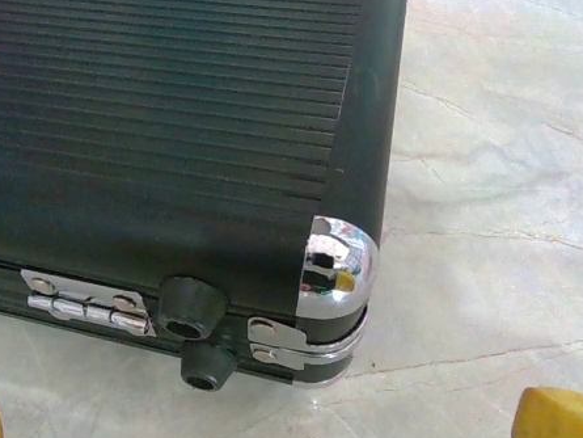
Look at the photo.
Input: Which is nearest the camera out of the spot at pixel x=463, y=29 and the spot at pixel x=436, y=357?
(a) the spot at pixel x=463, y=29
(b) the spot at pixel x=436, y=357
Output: (b) the spot at pixel x=436, y=357
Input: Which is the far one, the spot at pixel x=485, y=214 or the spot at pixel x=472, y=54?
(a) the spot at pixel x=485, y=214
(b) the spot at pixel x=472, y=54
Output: (b) the spot at pixel x=472, y=54
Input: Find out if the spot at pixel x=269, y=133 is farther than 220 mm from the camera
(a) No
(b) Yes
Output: (a) No
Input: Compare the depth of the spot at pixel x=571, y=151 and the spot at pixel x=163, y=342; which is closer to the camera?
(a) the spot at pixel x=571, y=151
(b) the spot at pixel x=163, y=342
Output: (b) the spot at pixel x=163, y=342
